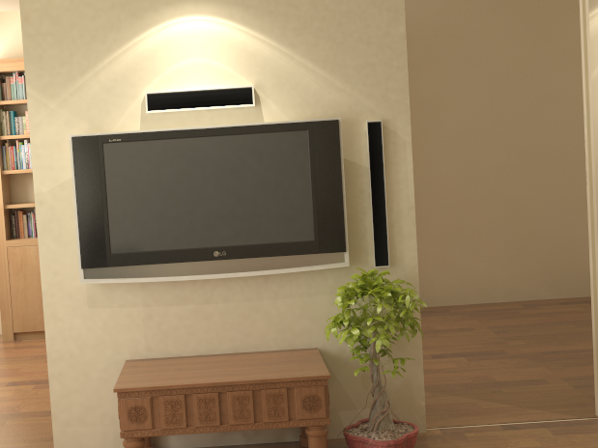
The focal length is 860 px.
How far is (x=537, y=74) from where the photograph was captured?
7.83m

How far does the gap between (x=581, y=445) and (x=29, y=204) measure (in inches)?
191

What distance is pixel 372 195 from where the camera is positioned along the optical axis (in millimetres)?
4470

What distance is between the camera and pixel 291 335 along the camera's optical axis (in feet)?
14.9

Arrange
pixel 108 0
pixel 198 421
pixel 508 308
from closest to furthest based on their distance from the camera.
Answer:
pixel 198 421
pixel 108 0
pixel 508 308

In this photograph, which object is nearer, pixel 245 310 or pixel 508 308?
pixel 245 310

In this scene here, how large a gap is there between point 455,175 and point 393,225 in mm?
3467

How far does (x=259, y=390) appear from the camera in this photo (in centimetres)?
402

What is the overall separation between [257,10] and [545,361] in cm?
316

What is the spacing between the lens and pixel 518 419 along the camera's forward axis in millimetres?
4811

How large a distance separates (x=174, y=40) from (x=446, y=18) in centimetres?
399

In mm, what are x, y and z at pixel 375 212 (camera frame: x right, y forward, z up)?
(391, 4479, 59)

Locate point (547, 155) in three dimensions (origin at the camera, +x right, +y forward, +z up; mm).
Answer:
(2218, 7906, 616)

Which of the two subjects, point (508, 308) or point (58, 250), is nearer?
point (58, 250)

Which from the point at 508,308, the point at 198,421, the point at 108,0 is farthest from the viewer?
the point at 508,308

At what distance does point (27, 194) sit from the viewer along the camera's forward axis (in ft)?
24.6

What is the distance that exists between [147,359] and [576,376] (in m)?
2.77

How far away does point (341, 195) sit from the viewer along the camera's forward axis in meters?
4.38

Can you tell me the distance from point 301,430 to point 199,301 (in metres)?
0.85

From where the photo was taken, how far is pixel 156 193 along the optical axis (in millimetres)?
4289

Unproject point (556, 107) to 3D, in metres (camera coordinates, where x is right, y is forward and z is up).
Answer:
(2.30, 7.87, 1.05)

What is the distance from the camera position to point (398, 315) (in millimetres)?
4421

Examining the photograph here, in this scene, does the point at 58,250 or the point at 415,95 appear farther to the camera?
the point at 415,95
